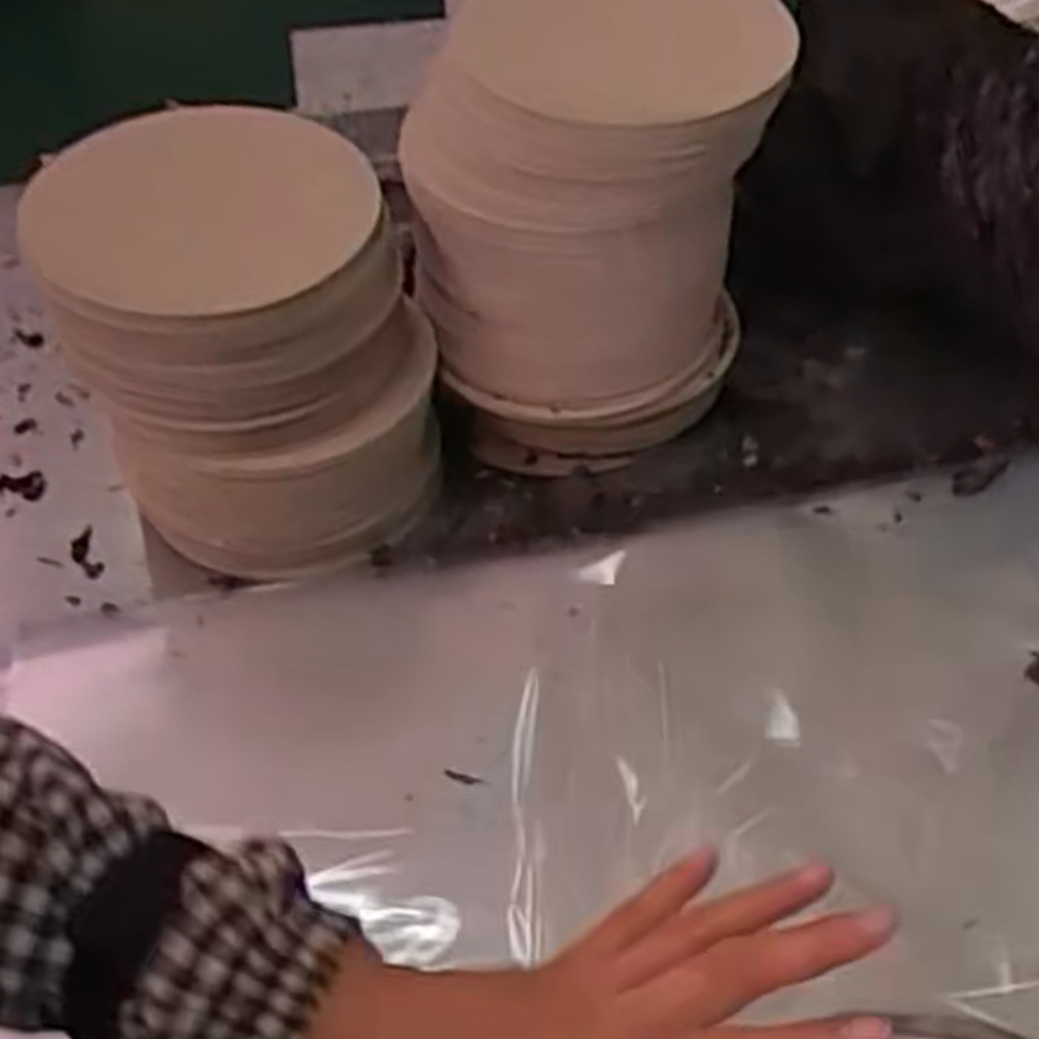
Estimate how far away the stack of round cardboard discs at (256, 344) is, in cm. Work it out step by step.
Edges: (155, 111), (348, 564)
Actual size: about 23.8 cm
Apparent size = sqrt((348 - 155)^2 + (564 - 111)^2) = 492 px
Focal length: about 1340 px
Depth = focal length * actual size / apparent size = 1340 * 23.8 / 492 = 64.8 cm
